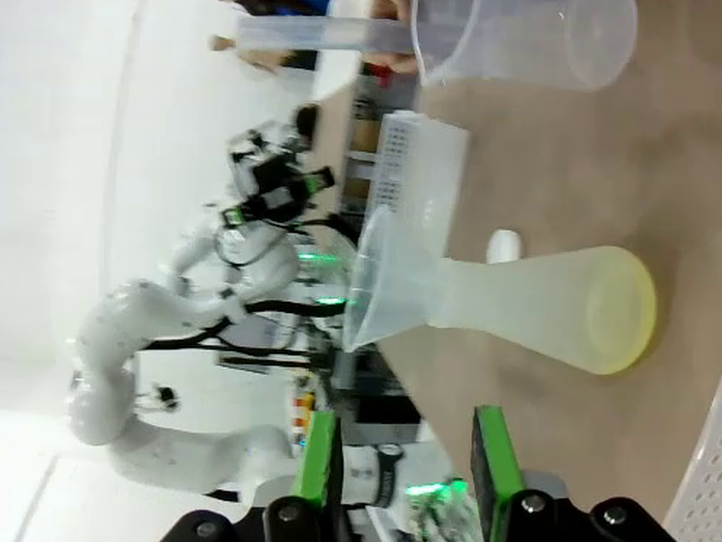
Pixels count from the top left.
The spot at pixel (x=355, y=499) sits 89 centimeters from the camera.
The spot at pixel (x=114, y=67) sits 383 centimeters from the camera.
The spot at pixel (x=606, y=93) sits 44 centimeters from the camera.
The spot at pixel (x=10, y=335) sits 408 centimeters from the camera.
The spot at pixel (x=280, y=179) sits 69 centimeters from the camera.
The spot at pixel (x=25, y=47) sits 351 centimeters from the camera.
